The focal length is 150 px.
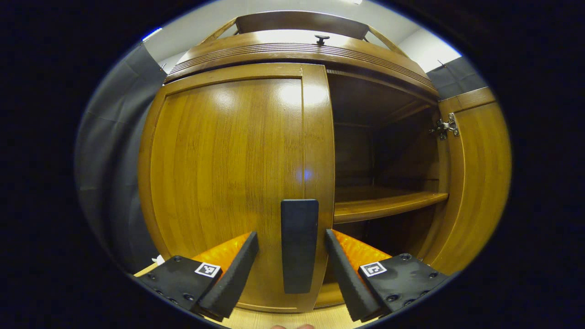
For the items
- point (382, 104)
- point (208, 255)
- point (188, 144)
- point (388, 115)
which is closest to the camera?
point (208, 255)

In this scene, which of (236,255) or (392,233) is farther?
(392,233)

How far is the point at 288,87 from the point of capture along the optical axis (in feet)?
0.521

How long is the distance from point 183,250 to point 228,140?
0.675 feet

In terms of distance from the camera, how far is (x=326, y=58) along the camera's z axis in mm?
160

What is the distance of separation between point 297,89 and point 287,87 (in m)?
0.013

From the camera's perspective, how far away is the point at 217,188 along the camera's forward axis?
15.2 centimetres

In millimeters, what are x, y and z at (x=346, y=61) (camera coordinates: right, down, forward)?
(85, -189, 161)

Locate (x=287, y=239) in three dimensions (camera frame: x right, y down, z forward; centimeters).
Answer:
(-0.5, 7.6, 11.9)

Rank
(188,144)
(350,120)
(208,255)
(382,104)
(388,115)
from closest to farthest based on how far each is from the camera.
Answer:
1. (208,255)
2. (188,144)
3. (382,104)
4. (388,115)
5. (350,120)

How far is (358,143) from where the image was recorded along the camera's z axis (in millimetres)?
526

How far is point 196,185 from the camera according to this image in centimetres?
15.0

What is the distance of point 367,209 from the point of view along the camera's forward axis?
17.3 cm

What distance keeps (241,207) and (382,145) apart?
50.7 cm

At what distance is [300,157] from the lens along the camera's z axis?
159 mm

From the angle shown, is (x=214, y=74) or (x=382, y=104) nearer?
(x=214, y=74)

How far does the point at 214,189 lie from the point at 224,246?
0.076 m

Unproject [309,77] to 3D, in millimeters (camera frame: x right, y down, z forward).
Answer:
(22, -134, 160)

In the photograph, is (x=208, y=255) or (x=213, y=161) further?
(x=213, y=161)

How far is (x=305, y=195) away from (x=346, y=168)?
41.8 cm

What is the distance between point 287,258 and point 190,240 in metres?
0.143

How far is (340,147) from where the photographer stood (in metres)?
0.522

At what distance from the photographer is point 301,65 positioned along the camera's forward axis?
6.26 inches
